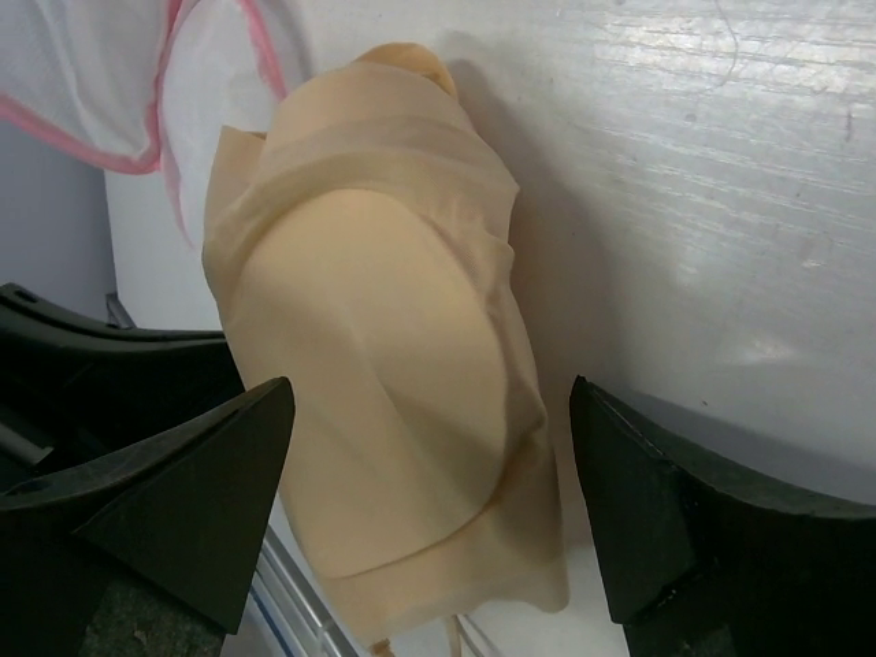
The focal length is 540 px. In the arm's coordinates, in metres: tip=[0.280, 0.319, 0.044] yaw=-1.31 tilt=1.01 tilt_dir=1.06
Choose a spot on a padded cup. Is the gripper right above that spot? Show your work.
Padded cup: at (371, 341)
Going straight down, the gripper lands at: (429, 392)
Offset right in the image ≈ -0.008 m
Offset up in the image ≈ 0.016 m
Image right, in the arm's axes = (cos(yaw), sin(yaw)) = (cos(-1.31), sin(-1.31)) = (0.258, -0.966)
Image up, in the arm's axes = (-sin(yaw), cos(yaw)) = (0.966, 0.258)
Move = offset right × image right + offset up × image up = -0.008 × (0.258, -0.966) + 0.016 × (0.966, 0.258) = (0.013, 0.012) m
Goal = tip + move = (0.280, 0.319) + (0.013, 0.012) = (0.293, 0.331) m
Length of the move = √(0.013² + 0.012²) = 0.018 m
Lined up (within 0.02 m)? 0.018 < 0.02, so yes
